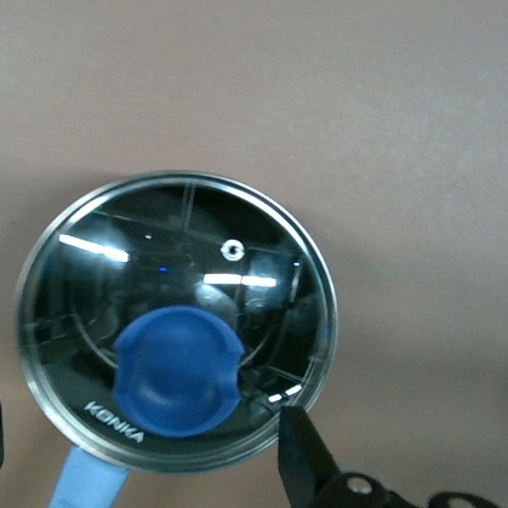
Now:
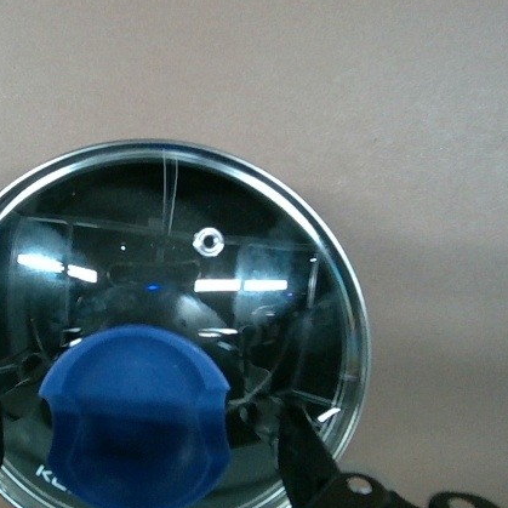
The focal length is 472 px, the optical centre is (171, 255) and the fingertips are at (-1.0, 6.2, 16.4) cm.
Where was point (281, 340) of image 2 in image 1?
[266, 326]
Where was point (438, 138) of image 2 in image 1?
[404, 179]
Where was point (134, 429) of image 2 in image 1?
[176, 377]
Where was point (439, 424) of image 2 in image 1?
[380, 401]
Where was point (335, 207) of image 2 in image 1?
[320, 225]
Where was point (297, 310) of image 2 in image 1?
[282, 304]
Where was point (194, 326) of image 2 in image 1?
[216, 309]
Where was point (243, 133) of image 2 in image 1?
[254, 160]
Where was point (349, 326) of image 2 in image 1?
[323, 319]
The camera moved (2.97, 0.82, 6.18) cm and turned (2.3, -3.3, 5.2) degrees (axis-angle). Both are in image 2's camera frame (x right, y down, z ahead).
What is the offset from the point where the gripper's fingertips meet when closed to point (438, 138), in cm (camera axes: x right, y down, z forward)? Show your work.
In image 1: (404, 179)
Lens distortion: small
Corrected for the turn = (404, 179) rotated by (-2.3, 3.3, -5.2) degrees = (430, 174)
Parallax in y = 174 - 138 = 36 px
Pixels from centre = 174 - 255 = -81 px
Depth = (focal length × move down - pixels from centre × move ahead) / parallax = (472 × 0.82 - (-81) × 6.18) / 36 = (387.04 - (-500.58)) / 36 = 887.62 / 36 = 24.7 cm
Right of the camera = (x - centre x) × depth / focal length = (438 - 171) × 24.7 / 472 = 14.0 cm
Down from the camera = (y - centre y) × depth / focal length = (138 - 255) × 24.7 / 472 = -6.1 cm
Offset = (right, down, depth) - fingertips = (14.0, -6.1, 24.7) - (-1.0, 6.2, 16.4) = (15.0, -12.3, 8.3) cm
If I closed now, would that point be between the fingertips? no
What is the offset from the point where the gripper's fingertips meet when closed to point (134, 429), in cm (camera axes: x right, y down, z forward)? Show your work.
In image 1: (176, 377)
Lens distortion: small
Corrected for the turn = (176, 377) rotated by (-2.3, 3.3, -5.2) degrees = (215, 396)
Parallax in x = 215 - 134 = 81 px
Pixels from centre = 215 - 171 = 44 px
Depth = (focal length × move right - pixels from centre × move ahead) / parallax = (472 × 2.97 - 44 × 6.18) / 81 = (1401.84 - 271.92) / 81 = 1129.92 / 81 = 13.9 cm
Right of the camera = (x - centre x) × depth / focal length = (134 - 171) × 13.9 / 472 = -1.1 cm
Down from the camera = (y - centre y) × depth / focal length = (429 - 255) × 13.9 / 472 = 5.1 cm
Offset = (right, down, depth) - fingertips = (-1.1, 5.1, 13.9) - (-1.0, 6.2, 16.4) = (-0.1, -1.1, -2.5) cm
If I closed now, would that point be between the fingertips? maybe
